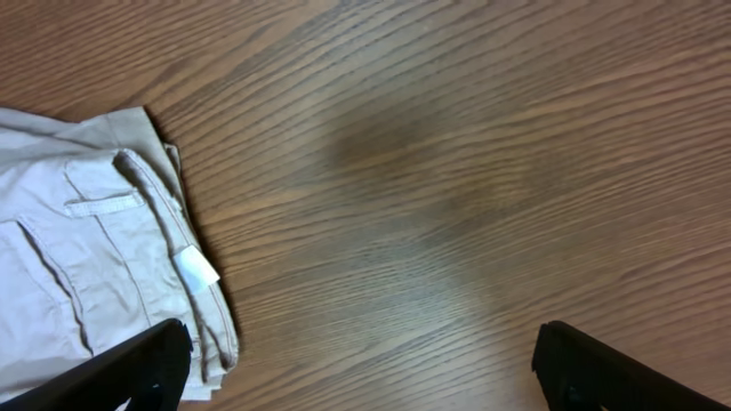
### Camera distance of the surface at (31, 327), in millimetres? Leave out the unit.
352

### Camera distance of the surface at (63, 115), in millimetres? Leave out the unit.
298

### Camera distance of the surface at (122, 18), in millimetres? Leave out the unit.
277

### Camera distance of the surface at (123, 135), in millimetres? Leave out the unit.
296

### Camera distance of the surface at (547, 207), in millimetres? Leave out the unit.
302

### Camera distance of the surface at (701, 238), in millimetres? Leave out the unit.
304

